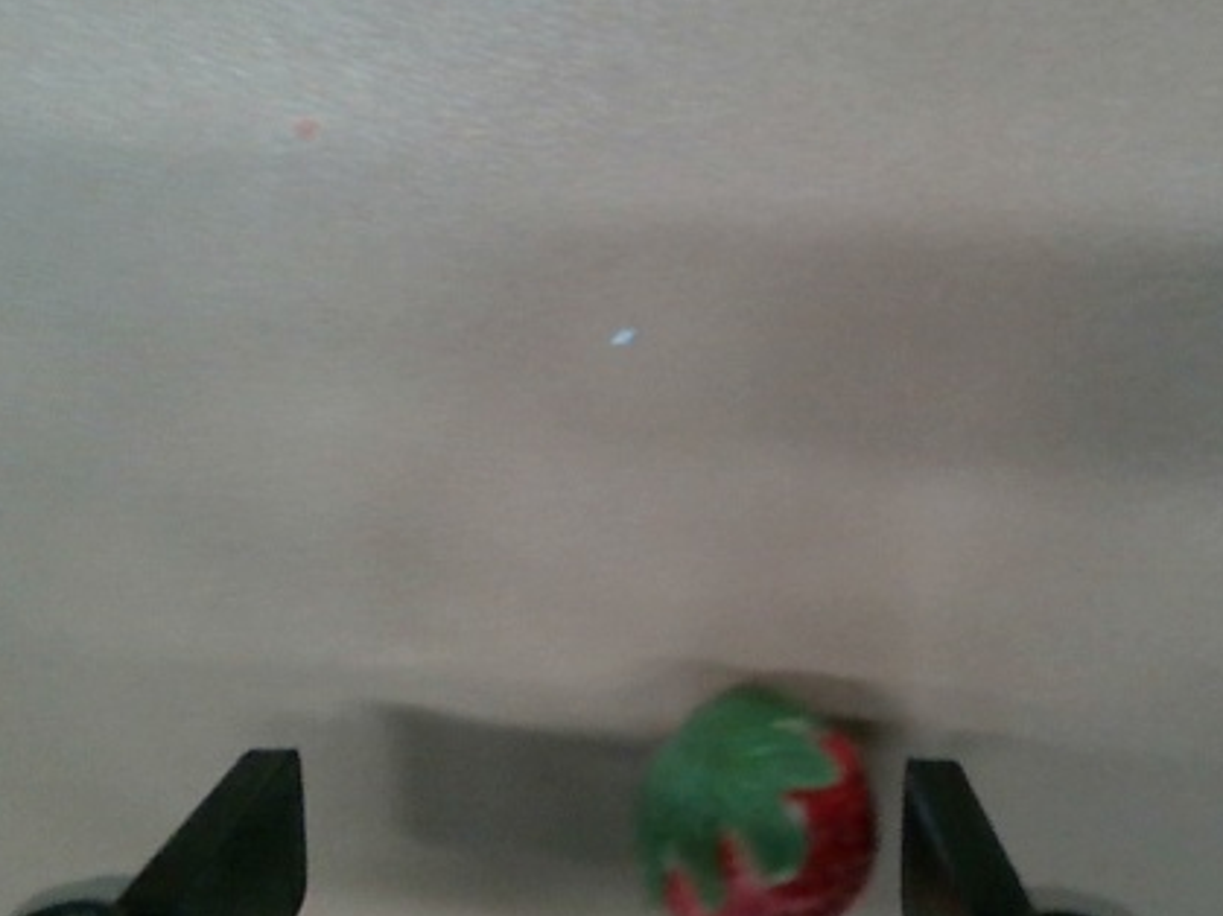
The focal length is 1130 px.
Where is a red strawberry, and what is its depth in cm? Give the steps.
Location: (754, 832)
Edges: (640, 818), (874, 818)
Size in pixels = 874 - 640 = 234 px
Actual size ≈ 3.0 cm
Depth = focal length × actual size / size in pixels = 1130 × 3.0 / 234 = 14.5 cm
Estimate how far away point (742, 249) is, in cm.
14.5
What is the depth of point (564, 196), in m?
0.146
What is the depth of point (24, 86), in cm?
15.2
